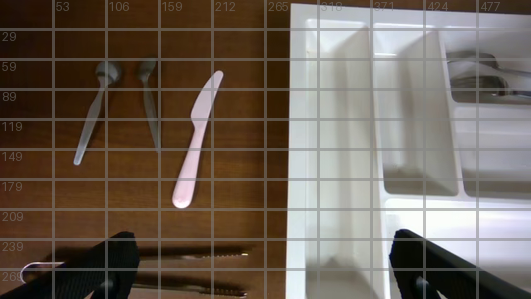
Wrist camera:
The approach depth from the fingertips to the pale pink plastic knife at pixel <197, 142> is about 9 inches.
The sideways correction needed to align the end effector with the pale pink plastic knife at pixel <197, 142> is 3 inches to the left.
